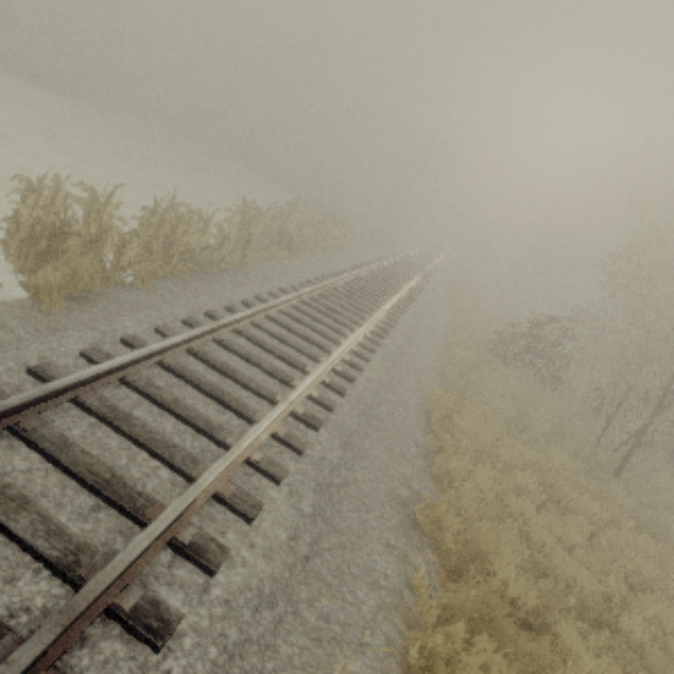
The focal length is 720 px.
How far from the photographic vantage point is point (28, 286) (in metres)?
9.50

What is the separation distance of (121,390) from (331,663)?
3.25 m

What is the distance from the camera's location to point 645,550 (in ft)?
45.1

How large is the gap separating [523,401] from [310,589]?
14.4m

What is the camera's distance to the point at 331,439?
30.8 ft

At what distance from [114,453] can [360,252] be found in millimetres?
30320

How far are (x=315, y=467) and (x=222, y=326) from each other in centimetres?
329

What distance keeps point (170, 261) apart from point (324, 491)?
720 centimetres

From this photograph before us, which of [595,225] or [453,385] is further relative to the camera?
[595,225]

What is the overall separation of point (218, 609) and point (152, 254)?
373 inches

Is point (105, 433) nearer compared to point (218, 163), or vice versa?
point (105, 433)

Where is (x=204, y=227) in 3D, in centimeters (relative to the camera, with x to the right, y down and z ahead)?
(-306, -252, 1613)

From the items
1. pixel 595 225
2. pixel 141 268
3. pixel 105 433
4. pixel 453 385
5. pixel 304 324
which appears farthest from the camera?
pixel 595 225

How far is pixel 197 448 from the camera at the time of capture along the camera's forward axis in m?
7.15

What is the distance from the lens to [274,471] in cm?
748

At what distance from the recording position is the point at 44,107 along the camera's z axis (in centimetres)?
3476

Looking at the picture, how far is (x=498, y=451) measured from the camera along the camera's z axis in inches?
565

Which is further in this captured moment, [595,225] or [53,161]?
[595,225]

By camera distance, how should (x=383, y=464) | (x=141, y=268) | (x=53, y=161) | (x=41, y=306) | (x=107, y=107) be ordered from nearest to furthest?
(x=41, y=306)
(x=383, y=464)
(x=141, y=268)
(x=53, y=161)
(x=107, y=107)

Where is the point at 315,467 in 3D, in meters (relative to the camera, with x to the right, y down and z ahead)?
(-0.30, 1.38, 8.35)

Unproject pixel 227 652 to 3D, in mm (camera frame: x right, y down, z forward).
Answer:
(-748, 1985, 4930)

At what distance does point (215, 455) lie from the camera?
721cm

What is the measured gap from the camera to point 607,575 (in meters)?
11.6
